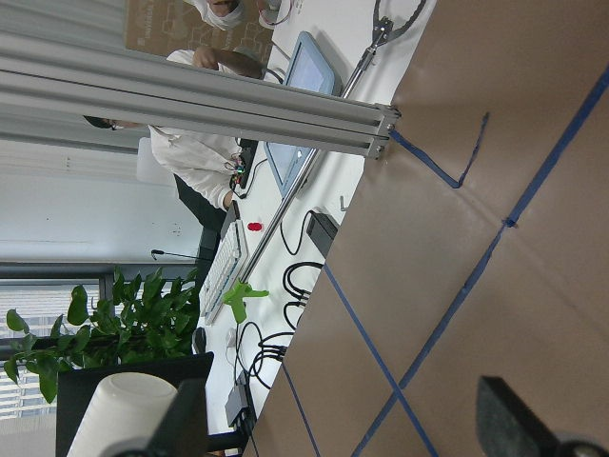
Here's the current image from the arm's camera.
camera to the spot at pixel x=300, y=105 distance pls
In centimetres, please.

49.6 centimeters

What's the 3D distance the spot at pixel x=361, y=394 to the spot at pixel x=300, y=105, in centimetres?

39.3 centimeters

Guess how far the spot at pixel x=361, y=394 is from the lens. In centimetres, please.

60.9 centimeters

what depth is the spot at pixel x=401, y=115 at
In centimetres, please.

55.3 centimeters

